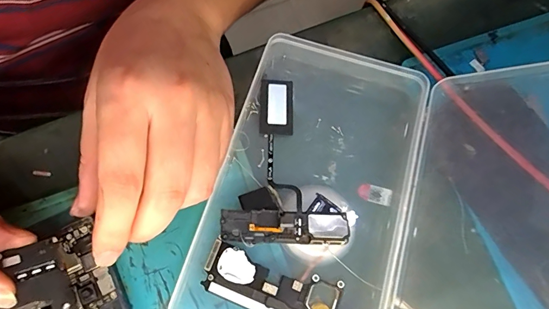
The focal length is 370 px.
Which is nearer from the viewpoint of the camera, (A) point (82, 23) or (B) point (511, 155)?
(B) point (511, 155)

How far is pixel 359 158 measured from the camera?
9.00 inches

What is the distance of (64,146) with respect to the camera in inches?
8.40

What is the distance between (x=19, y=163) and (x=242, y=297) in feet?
0.497

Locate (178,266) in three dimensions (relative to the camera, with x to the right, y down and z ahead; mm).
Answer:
(-54, 63, 204)

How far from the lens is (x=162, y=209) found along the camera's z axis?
6.61 inches

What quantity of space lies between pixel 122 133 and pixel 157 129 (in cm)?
1.5

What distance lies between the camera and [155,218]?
171mm

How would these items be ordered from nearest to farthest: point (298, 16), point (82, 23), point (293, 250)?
point (293, 250), point (82, 23), point (298, 16)

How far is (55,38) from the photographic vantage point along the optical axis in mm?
283

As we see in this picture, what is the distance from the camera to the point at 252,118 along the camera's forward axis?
0.740 feet

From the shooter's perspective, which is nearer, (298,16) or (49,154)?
(49,154)

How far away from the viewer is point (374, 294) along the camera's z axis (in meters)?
0.205

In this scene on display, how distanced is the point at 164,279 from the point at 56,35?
0.216 meters

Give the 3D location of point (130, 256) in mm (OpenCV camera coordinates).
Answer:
(-81, 57, 202)

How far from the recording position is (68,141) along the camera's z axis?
21.4 centimetres

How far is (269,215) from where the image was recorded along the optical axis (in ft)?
0.668

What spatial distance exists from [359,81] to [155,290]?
0.175 m

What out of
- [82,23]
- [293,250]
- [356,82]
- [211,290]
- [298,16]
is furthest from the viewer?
[298,16]

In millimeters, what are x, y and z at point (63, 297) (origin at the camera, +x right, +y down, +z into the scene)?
(-101, 68, 170)

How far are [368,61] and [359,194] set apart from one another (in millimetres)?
80

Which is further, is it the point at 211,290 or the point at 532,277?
the point at 532,277

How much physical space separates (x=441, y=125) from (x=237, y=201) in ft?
0.402
